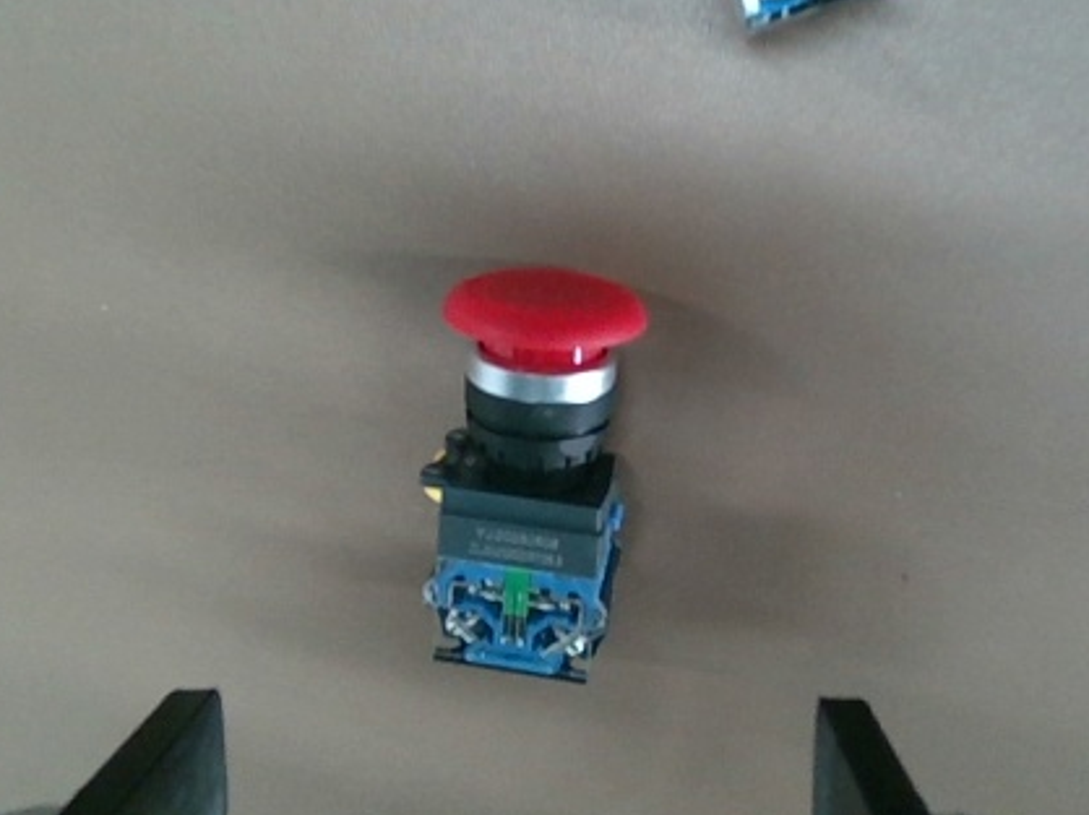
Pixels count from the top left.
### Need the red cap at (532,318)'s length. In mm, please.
About 37mm

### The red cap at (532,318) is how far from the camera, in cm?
About 18.4cm

